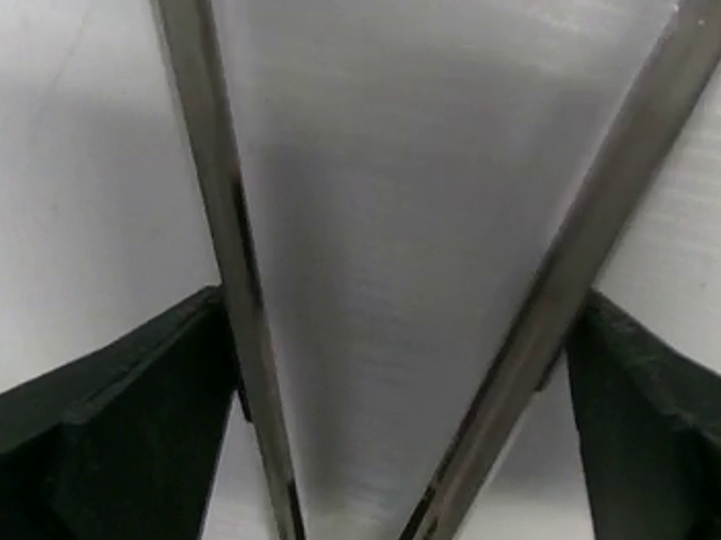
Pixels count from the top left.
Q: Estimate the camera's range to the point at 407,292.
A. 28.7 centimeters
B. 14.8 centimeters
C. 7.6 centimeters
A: B
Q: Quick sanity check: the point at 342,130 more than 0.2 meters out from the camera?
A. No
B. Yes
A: A
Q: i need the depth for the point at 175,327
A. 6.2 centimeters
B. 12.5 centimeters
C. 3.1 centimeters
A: B
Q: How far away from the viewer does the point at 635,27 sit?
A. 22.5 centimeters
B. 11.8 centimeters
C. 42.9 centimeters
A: B
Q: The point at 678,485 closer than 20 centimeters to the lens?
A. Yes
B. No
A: A
